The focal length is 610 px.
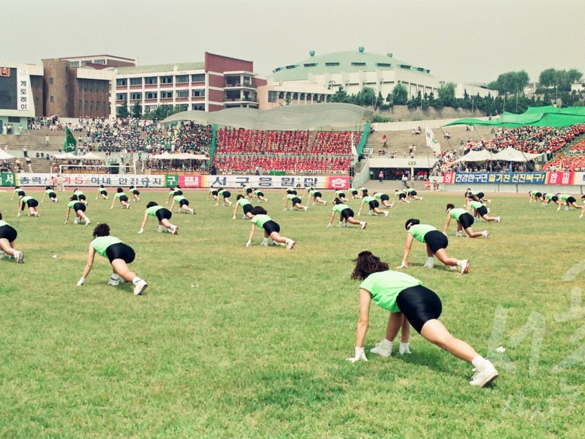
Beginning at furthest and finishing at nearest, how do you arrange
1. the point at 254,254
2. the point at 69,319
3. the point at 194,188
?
1. the point at 194,188
2. the point at 254,254
3. the point at 69,319

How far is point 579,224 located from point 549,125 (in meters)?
41.4

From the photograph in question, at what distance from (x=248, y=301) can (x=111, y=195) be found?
39.6 m

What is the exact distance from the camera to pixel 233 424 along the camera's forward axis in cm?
617

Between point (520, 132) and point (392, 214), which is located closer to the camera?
point (392, 214)

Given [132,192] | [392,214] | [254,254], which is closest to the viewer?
[254,254]

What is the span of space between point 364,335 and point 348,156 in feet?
220

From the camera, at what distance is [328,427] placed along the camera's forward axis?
6.08m

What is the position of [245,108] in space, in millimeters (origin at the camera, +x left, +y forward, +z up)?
(6116, 79822, 14340)

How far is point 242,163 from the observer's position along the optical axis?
76.4 metres

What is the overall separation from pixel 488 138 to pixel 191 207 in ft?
165

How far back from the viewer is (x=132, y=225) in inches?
1000

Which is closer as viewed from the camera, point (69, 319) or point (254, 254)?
point (69, 319)

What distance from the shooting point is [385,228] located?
2502cm

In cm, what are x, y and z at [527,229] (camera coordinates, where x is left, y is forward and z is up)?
(-928, 2412, -41)

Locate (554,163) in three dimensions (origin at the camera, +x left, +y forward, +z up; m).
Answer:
(-26.62, 61.96, 5.72)

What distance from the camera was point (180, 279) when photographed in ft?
45.4

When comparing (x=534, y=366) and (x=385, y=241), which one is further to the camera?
(x=385, y=241)

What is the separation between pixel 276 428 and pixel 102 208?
30774mm

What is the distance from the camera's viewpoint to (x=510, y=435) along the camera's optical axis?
586 cm

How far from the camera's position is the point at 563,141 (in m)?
66.3

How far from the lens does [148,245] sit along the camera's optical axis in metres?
19.6

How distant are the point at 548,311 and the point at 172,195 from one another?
2835 centimetres
